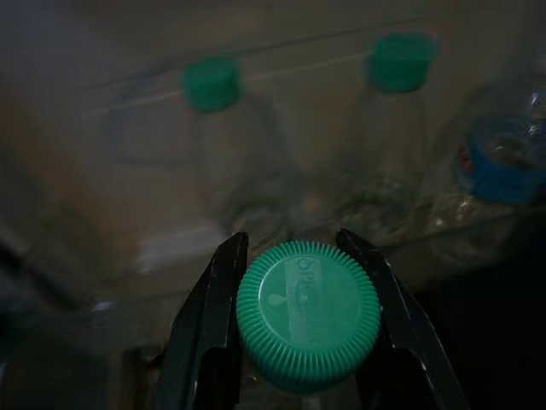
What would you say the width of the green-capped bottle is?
29mm.

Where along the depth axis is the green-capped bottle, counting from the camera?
69mm.

